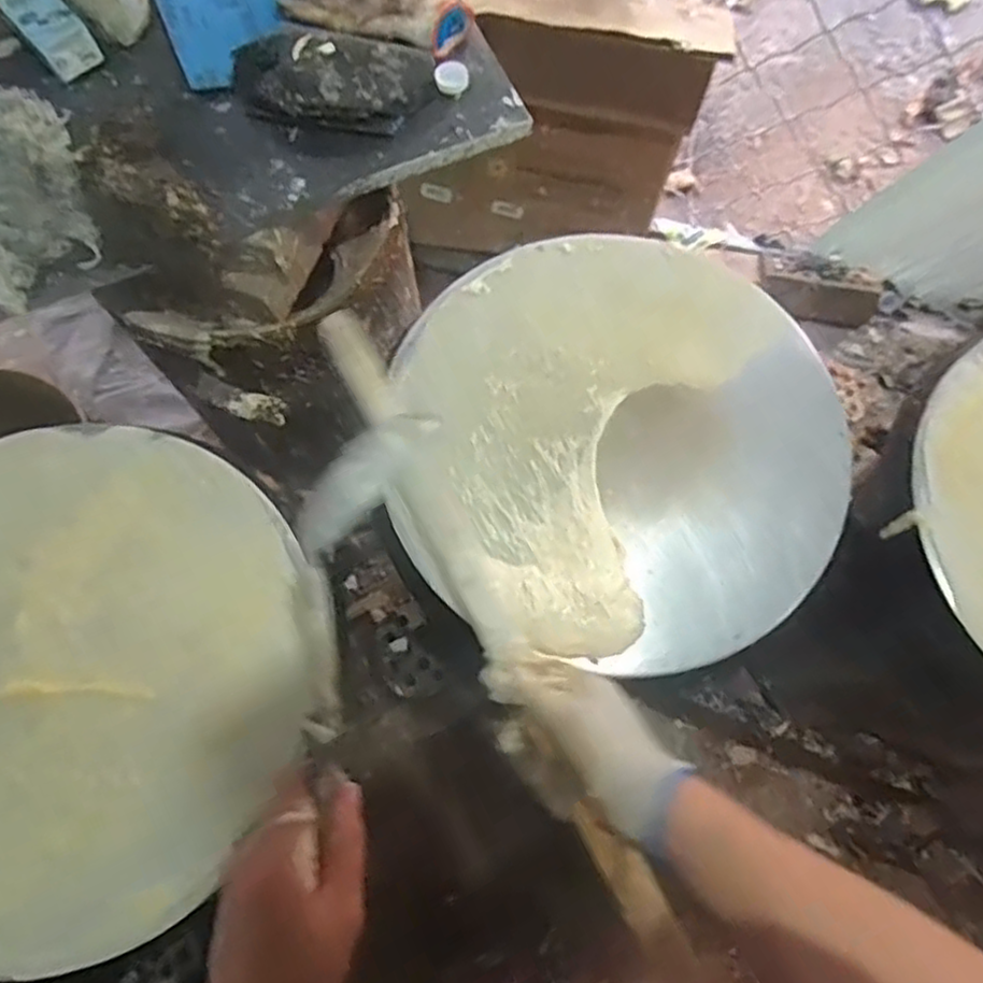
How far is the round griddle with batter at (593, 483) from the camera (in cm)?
63.9
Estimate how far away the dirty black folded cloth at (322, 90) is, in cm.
70.8
